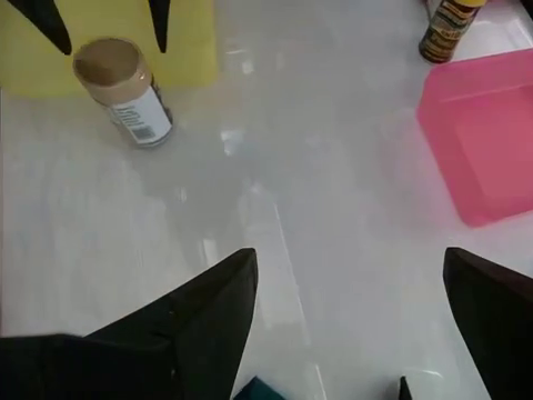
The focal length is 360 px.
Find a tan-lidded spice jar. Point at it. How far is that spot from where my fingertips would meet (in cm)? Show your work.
Where the fingertips would meet: at (354, 263), depth ≈ 10.9 cm
Tan-lidded spice jar: at (111, 70), depth ≈ 31.3 cm
Ahead = object depth - fingertip depth = 31.3 - 10.9 = 20.4 cm
Right of the fingertips ≈ -19.2 cm
Down from the fingertips ≈ -13.3 cm
Straight-line distance = sqrt(ahead^2 + right^2 + down^2) = sqrt(20.4^2 + (-19.2)^2 + (-13.3)^2) = 31.0 cm
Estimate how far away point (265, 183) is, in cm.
40.8
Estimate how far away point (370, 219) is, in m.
0.404
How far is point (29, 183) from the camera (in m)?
0.385
